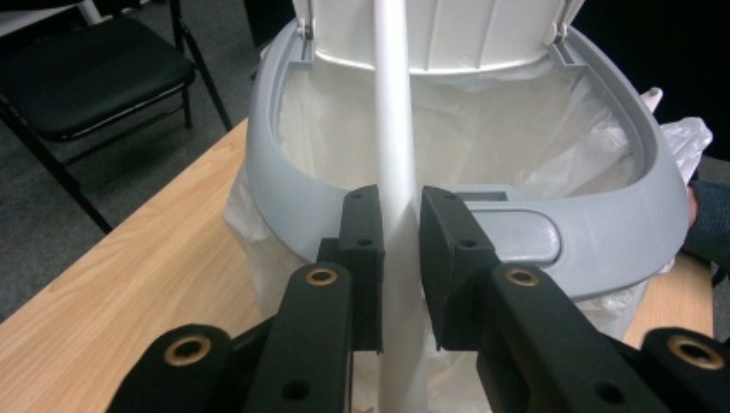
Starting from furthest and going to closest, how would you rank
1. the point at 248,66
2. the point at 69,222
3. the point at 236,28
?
the point at 236,28, the point at 248,66, the point at 69,222

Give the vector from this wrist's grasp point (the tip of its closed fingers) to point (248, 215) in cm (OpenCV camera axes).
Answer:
(-5.5, -0.4, 3.4)

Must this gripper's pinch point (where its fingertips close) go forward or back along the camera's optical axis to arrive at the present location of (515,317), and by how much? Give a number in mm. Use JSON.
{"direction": "back", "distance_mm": 53}

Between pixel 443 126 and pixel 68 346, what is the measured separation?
1.276 ft

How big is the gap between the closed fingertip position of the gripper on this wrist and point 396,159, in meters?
0.022

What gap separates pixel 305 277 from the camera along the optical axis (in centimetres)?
7.1

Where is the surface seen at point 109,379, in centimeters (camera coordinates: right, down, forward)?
(-22.4, 15.1, 32.4)

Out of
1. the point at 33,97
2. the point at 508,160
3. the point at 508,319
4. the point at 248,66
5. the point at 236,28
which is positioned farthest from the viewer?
the point at 236,28

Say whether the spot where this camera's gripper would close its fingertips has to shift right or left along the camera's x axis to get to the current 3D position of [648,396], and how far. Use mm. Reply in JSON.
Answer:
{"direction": "right", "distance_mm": 26}

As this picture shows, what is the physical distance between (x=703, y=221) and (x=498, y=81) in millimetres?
290

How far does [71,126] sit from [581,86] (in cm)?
95.0

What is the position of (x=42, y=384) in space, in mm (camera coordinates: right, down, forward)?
(-279, 153, 321)

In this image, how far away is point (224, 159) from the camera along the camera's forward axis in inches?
19.22

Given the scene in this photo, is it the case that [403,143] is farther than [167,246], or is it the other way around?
[167,246]

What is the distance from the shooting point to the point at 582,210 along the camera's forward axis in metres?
0.133

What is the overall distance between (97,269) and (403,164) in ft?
1.338

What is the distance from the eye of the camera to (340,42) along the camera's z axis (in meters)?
0.218

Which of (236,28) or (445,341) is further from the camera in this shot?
(236,28)

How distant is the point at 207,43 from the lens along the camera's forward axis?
1.767 metres

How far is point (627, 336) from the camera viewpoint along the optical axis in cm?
36.0

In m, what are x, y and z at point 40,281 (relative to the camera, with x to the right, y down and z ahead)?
(-0.899, 0.206, 1.027)

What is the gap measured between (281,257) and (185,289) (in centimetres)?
29.1

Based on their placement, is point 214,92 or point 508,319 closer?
point 508,319

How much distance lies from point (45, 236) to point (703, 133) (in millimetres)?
1467

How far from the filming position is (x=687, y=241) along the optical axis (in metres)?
0.379

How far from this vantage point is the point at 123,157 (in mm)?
1296

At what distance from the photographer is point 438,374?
162 mm
